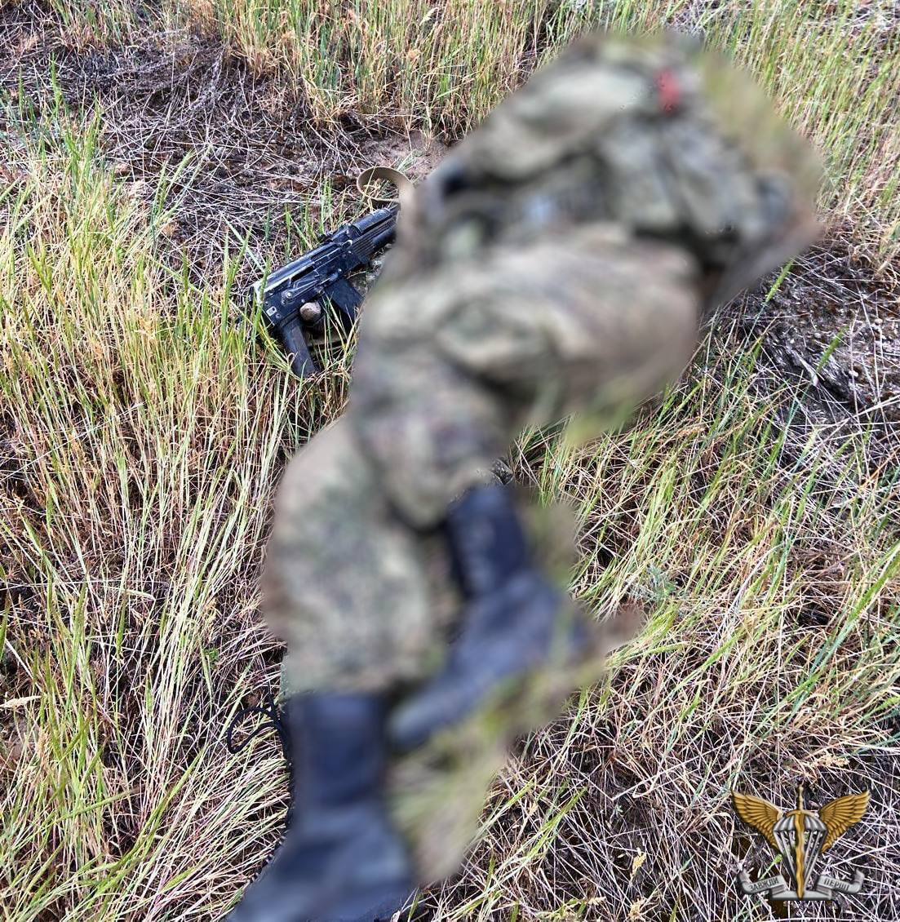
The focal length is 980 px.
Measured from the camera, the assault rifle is 5.5 ft away.
